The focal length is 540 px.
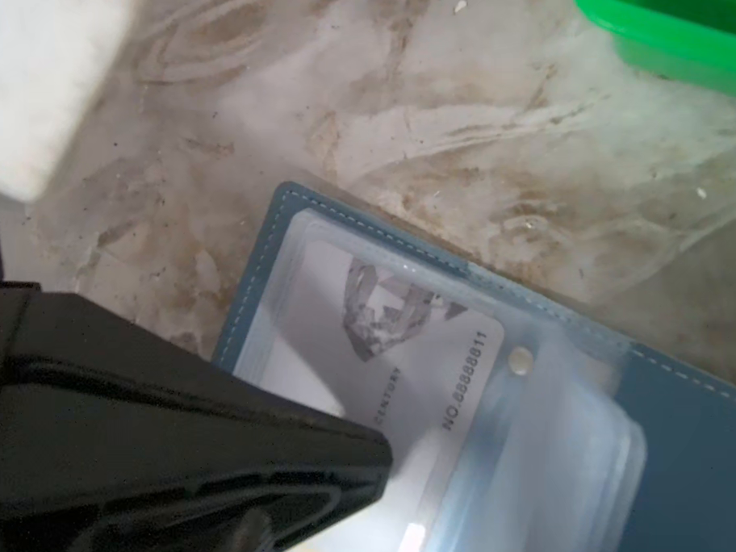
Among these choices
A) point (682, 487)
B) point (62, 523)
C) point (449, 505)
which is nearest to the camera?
point (62, 523)

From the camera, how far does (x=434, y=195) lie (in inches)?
5.73

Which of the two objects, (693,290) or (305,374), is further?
(305,374)

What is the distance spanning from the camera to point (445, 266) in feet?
0.472

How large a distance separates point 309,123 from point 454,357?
0.076 m

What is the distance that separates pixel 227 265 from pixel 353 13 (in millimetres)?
80

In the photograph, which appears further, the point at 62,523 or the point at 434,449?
the point at 434,449

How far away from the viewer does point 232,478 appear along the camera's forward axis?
10.8 cm

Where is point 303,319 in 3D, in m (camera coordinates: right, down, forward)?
(-0.018, 0.011, 0.160)

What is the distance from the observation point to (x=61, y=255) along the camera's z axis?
0.636ft

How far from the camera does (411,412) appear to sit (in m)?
0.146

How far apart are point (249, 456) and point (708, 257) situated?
0.355ft

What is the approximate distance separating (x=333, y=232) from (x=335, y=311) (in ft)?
0.069

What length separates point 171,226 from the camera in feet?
0.582

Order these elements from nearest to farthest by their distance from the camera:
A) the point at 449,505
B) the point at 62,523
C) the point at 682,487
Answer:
the point at 62,523, the point at 682,487, the point at 449,505

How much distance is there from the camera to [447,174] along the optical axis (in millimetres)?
144

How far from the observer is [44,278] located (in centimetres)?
19.6

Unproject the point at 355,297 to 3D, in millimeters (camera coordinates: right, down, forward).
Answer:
(-3, 5, 154)

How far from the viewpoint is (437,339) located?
0.144m

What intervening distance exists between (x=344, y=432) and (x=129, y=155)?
0.389 ft

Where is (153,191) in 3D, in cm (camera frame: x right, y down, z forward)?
(-6.9, -2.6, 18.0)

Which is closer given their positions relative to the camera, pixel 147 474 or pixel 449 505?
pixel 147 474

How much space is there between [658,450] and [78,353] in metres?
0.123
